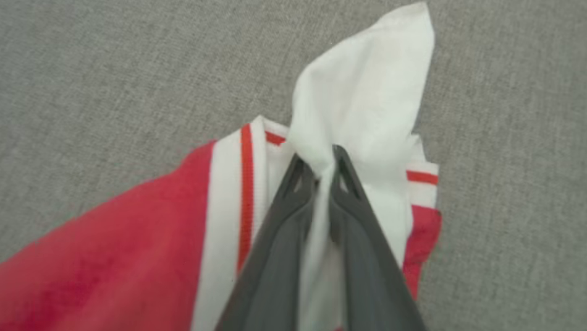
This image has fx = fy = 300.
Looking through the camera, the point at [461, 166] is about 11 cm away.
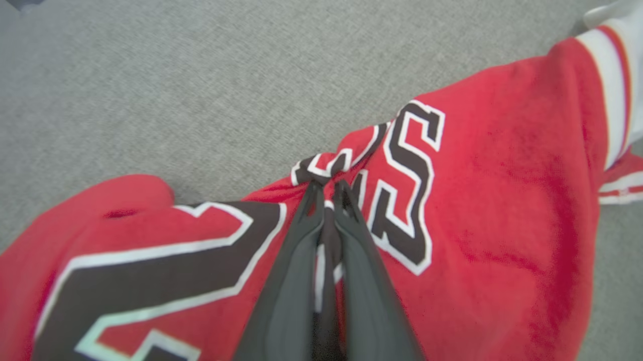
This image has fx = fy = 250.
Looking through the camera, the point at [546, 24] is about 15 cm away.
